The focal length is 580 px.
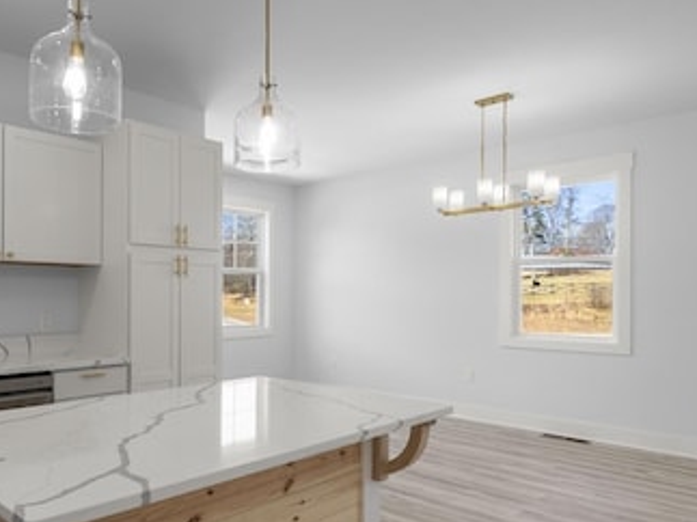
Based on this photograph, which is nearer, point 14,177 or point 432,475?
point 14,177

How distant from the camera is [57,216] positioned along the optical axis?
306cm

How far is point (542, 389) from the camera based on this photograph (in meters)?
5.48

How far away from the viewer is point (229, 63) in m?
3.49

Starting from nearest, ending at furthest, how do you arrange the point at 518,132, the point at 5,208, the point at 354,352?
the point at 5,208, the point at 518,132, the point at 354,352

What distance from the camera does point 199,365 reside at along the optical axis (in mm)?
3531

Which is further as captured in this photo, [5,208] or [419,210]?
[419,210]

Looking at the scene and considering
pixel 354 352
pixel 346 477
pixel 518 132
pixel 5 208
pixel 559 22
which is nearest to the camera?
pixel 346 477

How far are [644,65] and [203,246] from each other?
293cm

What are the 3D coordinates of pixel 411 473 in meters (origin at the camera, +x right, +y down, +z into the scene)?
(0.39, 1.46, 4.04)

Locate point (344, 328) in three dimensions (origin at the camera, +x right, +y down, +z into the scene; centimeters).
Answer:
(-11, 80, 675)

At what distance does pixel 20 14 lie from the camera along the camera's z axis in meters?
2.70

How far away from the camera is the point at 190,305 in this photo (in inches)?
137

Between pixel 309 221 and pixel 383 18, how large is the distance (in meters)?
4.16

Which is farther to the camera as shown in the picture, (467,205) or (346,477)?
(467,205)

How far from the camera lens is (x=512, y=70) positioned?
394cm

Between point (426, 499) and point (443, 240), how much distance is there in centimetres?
305

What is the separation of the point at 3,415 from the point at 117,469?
658 millimetres

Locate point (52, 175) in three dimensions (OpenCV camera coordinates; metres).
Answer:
(-1.70, -0.49, 3.06)

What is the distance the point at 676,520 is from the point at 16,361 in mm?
3713

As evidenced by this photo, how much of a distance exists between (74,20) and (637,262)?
4739 mm

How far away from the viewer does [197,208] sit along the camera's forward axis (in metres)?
3.57

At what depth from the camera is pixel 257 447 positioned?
137 cm
